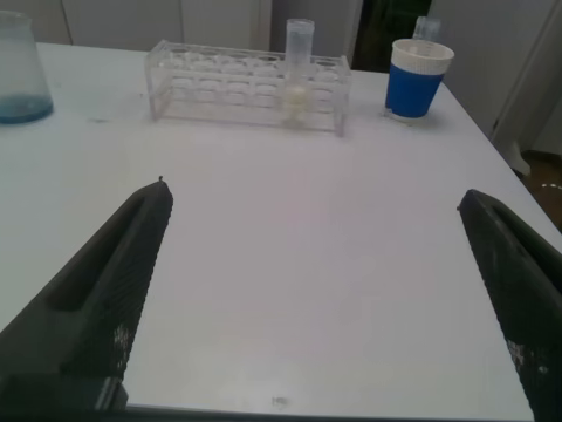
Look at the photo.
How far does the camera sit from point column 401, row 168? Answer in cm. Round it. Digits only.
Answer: 43
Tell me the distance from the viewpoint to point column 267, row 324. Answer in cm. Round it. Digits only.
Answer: 26
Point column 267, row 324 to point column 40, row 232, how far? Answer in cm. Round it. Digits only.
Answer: 20
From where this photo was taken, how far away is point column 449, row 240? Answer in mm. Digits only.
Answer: 341
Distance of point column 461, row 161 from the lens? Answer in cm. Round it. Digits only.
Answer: 45
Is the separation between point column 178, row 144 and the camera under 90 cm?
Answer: Yes.
